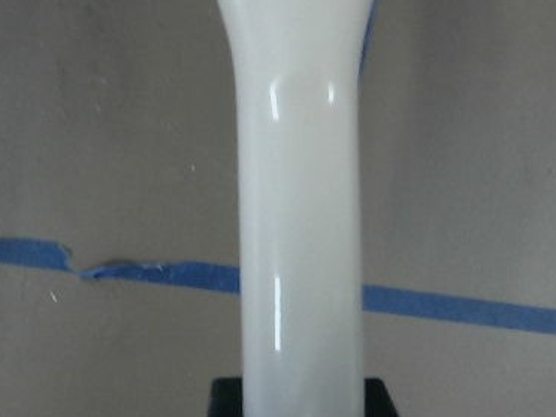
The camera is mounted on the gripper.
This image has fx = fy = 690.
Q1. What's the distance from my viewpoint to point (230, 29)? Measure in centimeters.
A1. 13.5

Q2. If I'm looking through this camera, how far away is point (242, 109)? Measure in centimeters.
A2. 13.5

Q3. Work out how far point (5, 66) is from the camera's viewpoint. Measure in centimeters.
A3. 21.6

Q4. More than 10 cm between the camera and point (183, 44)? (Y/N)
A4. Y

